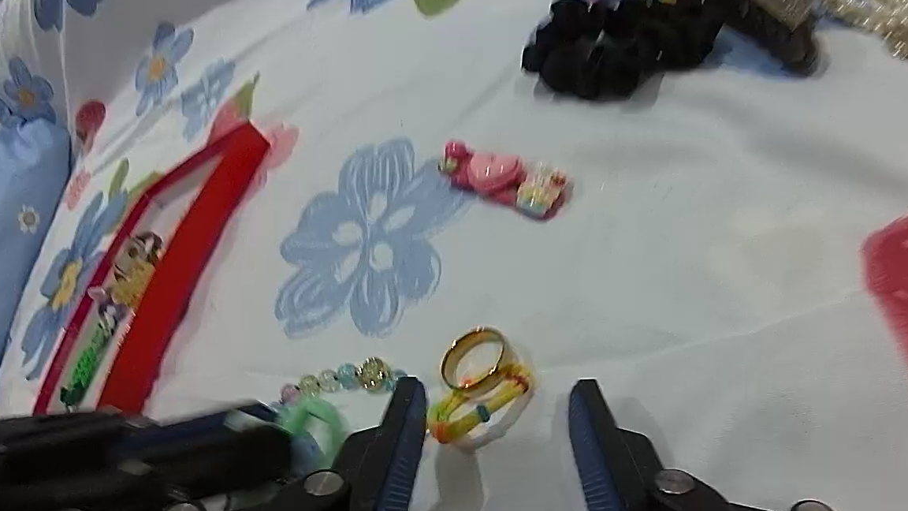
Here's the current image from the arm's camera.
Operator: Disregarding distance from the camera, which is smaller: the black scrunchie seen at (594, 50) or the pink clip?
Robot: the pink clip
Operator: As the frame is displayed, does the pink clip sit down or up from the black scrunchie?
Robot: down
